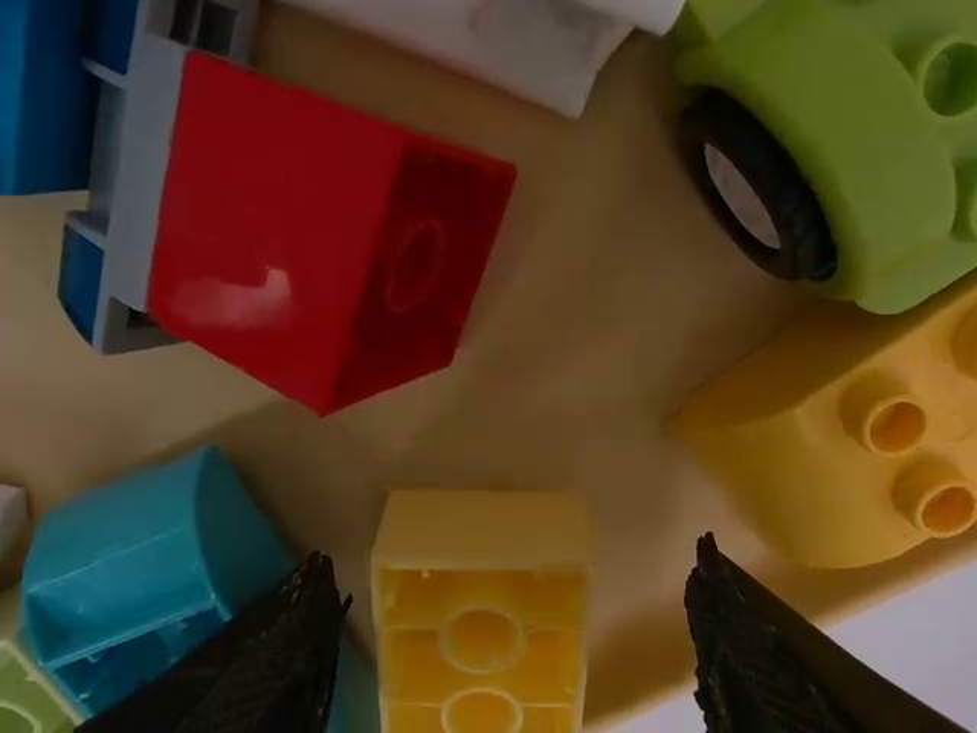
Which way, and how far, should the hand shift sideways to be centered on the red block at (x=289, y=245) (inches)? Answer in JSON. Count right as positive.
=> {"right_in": -0.9}
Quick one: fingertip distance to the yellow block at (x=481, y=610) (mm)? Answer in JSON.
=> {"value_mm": 6}
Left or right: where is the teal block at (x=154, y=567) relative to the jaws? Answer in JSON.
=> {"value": "left"}
